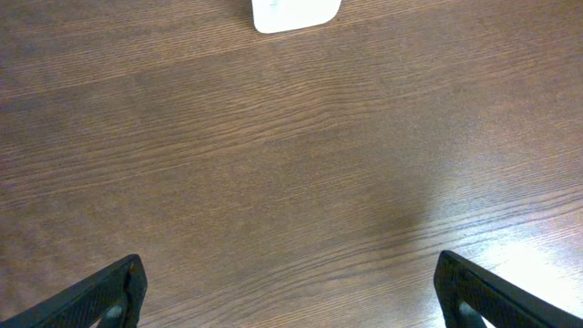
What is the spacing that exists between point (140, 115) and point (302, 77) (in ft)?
0.578

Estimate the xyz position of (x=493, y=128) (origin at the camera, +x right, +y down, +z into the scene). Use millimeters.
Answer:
(235, -43, 344)

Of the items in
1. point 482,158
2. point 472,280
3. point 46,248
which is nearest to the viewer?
point 472,280

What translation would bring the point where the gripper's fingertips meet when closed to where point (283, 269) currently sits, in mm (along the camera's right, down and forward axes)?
(-9, 77, 218)

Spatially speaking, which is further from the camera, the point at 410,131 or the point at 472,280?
the point at 410,131

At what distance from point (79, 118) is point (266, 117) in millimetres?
191

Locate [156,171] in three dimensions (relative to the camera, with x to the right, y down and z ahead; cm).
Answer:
(-14.2, 0.7, 30.6)

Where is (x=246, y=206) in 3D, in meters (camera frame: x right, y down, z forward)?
(-0.049, 0.044, 0.313)

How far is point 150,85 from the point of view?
30.9 cm

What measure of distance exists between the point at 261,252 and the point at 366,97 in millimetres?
204

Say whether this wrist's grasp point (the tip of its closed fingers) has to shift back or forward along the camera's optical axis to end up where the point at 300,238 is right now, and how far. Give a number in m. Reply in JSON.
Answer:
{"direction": "forward", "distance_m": 0.221}

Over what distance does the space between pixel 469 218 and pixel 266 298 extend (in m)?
0.245

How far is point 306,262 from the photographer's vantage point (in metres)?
0.316

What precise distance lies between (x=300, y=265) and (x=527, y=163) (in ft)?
0.962

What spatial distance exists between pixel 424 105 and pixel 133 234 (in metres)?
0.346

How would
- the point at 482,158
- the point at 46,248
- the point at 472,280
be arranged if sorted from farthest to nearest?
the point at 482,158 > the point at 46,248 > the point at 472,280

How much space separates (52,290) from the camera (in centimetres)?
29.0

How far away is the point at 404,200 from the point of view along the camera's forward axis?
12.97 inches

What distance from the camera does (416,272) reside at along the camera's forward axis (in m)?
0.327

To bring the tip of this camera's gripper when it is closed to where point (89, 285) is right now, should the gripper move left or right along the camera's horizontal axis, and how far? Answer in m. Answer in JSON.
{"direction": "left", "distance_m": 0.048}

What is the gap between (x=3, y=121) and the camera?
0.294 m

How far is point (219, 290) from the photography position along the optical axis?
0.306m

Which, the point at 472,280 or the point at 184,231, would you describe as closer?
the point at 472,280

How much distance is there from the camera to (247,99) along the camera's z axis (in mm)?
318

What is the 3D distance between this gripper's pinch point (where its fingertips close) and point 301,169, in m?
0.227

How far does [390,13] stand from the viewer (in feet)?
1.111

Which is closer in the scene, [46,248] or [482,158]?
[46,248]
